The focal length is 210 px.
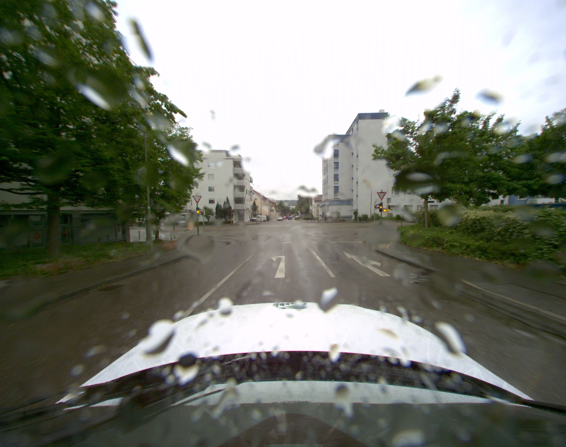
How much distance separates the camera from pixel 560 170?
54.7ft

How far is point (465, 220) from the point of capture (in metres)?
8.99

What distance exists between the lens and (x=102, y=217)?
14.7m

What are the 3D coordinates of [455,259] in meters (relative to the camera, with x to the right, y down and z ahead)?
(6.37, 1.38, 8.00)

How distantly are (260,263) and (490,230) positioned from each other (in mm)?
8267

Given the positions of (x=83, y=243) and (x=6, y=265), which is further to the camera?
(x=83, y=243)

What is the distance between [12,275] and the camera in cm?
583

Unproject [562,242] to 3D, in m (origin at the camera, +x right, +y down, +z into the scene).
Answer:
(6.68, 0.48, 5.13)

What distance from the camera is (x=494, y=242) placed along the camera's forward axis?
22.9ft

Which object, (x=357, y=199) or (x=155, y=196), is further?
(x=357, y=199)

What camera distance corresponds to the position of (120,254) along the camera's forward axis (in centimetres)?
890

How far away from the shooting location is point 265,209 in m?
78.8

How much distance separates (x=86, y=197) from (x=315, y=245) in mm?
10648

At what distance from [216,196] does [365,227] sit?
3313 centimetres

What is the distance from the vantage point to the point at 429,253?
980 centimetres

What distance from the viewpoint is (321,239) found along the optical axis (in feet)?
55.8

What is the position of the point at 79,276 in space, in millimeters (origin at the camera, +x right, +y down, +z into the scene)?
(-5871, 1522, 5986)

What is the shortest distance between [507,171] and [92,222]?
32.8 meters

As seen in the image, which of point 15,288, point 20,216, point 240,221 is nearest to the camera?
point 15,288

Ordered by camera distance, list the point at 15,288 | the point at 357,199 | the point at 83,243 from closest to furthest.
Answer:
the point at 15,288 → the point at 83,243 → the point at 357,199

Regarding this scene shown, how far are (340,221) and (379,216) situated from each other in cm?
742

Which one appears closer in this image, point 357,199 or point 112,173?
point 112,173

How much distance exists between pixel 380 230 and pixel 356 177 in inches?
885
